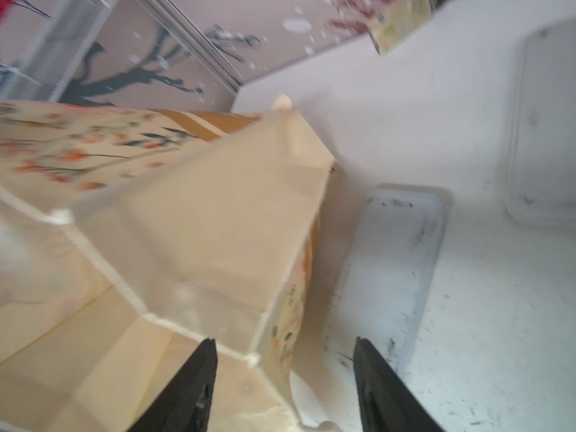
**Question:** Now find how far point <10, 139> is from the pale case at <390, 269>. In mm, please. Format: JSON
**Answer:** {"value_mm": 323}

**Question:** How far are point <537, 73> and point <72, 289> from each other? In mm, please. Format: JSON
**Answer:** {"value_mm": 508}

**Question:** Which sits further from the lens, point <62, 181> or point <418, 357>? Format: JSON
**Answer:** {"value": "point <418, 357>"}

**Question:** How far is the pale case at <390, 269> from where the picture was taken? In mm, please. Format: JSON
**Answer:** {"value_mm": 260}

